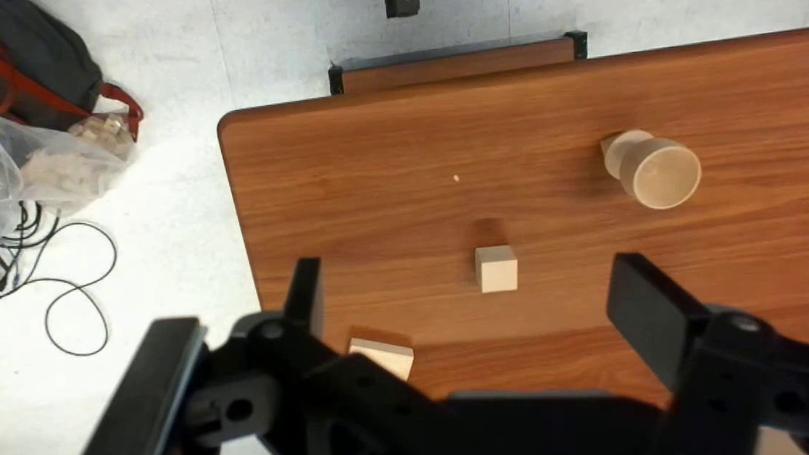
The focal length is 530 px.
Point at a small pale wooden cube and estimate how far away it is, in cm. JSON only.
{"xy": [496, 261], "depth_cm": 45.9}
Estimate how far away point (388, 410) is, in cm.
8.4
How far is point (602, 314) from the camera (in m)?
0.512
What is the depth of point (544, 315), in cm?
51.2
